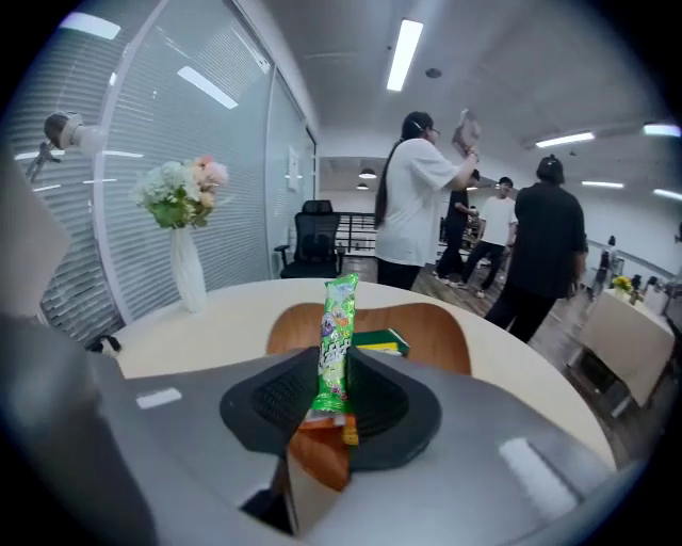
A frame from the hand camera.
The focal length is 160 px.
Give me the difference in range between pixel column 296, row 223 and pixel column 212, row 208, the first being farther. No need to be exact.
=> 1.43 metres
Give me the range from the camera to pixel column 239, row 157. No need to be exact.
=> 0.78 metres
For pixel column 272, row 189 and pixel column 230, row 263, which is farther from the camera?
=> Pixel column 272, row 189
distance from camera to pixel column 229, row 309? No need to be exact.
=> 0.35 metres
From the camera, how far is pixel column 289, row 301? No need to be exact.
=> 0.41 metres
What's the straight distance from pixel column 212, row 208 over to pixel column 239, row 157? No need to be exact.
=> 0.80 metres
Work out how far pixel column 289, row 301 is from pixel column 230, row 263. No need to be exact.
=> 0.71 metres
